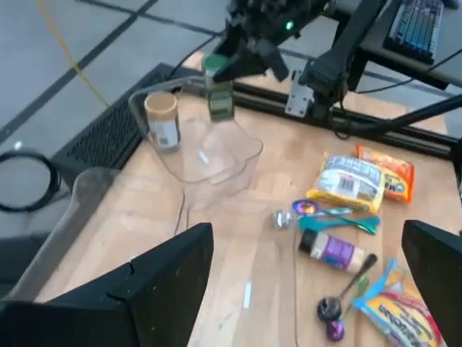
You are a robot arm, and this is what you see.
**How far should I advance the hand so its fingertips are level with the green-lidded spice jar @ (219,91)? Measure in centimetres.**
About 42.4 centimetres

